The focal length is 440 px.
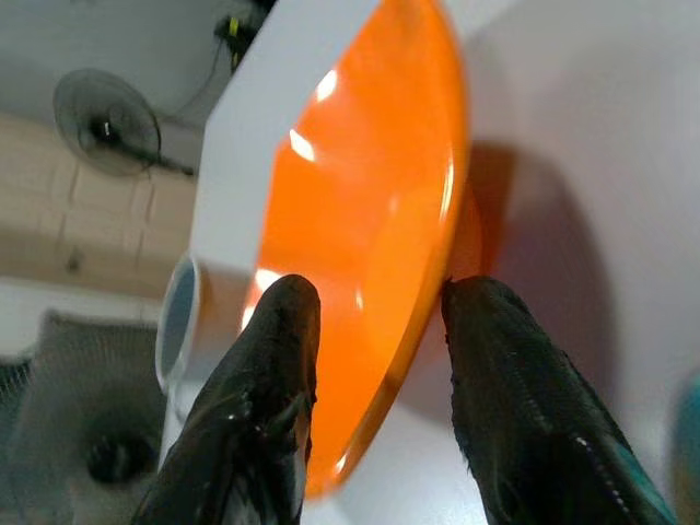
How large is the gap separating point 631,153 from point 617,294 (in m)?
0.043

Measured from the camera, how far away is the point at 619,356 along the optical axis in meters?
0.123

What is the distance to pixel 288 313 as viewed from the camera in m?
0.081

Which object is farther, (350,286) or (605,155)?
(350,286)

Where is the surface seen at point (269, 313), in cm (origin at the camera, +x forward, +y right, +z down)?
(8.1, -1.5, 1.0)

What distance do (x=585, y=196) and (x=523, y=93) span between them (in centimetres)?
5.3

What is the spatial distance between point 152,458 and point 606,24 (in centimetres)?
90.6

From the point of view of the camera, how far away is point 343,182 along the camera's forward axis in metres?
0.243

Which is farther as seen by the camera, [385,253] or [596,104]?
[385,253]

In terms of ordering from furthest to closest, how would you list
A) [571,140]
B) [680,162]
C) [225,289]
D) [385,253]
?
[225,289]
[385,253]
[571,140]
[680,162]

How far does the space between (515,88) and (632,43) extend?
0.137 feet

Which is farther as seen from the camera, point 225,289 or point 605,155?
point 225,289

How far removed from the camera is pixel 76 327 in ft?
2.554

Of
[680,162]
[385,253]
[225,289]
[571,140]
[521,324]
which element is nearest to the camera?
[521,324]

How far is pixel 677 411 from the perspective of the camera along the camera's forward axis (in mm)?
108

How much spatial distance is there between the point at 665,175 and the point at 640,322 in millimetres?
42

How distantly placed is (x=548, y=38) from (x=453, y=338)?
0.460ft

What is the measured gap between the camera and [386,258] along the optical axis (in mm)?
222

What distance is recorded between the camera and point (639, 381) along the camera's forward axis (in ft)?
0.383

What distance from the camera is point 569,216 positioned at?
5.77 inches

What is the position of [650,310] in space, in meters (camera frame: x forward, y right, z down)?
(0.118, 0.081, 0.014)

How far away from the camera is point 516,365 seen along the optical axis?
66 mm

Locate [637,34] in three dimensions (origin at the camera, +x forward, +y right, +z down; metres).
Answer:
(0.140, 0.092, -0.072)
